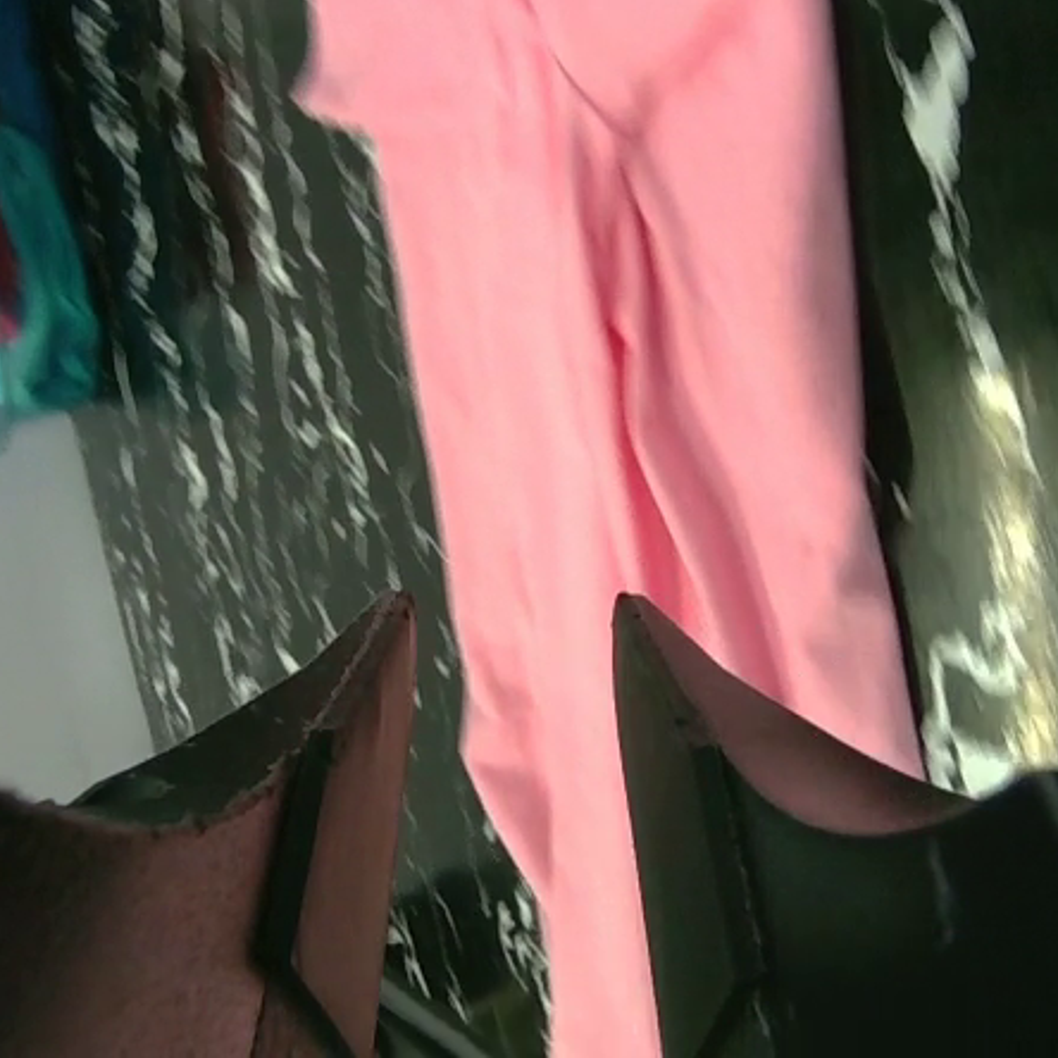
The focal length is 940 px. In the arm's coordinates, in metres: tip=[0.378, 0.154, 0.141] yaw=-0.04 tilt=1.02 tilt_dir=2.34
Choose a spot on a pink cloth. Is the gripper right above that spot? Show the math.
Pink cloth: pixel (589, 94)
Spot straight below the gripper: (906, 490)
Offset right in the image ≈ -0.085 m
Offset up in the image ≈ 0.100 m
Image right, in the arm's axes = (cos(yaw), sin(yaw)) = (cos(-0.04), sin(-0.04)) = (0.999, -0.040)
Image up, in the arm's axes = (-sin(yaw), cos(yaw)) = (0.040, 0.999)
Move = offset right × image right + offset up × image up = -0.085 × (0.999, -0.040) + 0.100 × (0.040, 0.999) = (-0.081, 0.103) m
Goal = tip + move = (0.378, 0.154) + (-0.081, 0.103) = (0.297, 0.257) m
Distance to move = √((-0.081)² + 0.103²) = 0.131 m
Lined up (within 0.02 m)? 0.131 ≥ 0.02, so no
